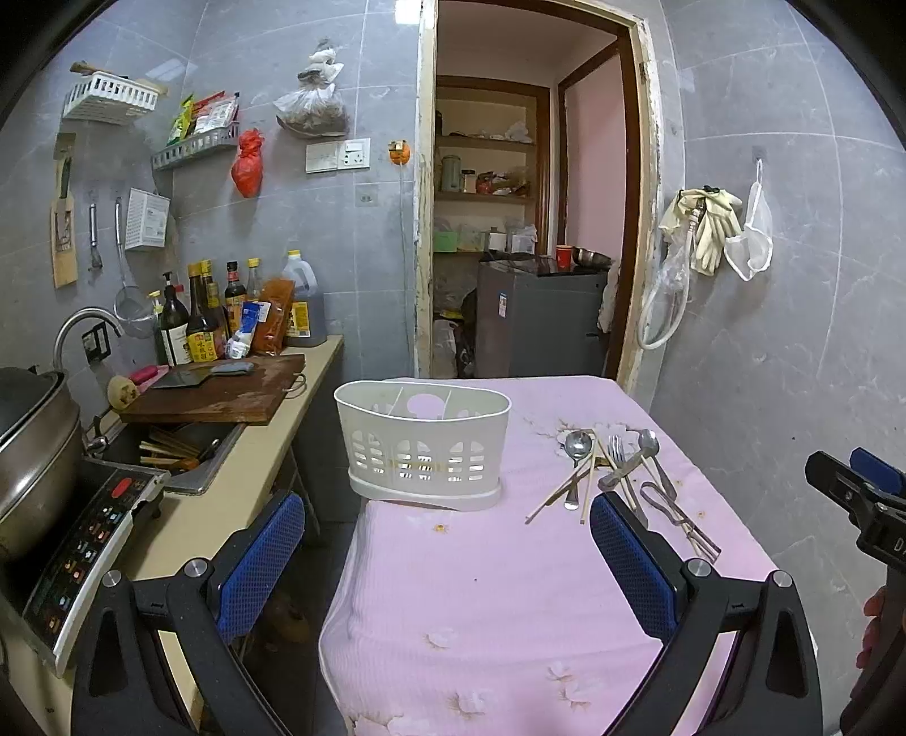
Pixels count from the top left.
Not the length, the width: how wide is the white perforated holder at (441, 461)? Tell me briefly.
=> Just about 0.172 metres.
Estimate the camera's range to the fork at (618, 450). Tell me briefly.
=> Roughly 0.482 metres.
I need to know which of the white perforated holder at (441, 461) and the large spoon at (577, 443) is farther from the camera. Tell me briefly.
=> The large spoon, I'd say.
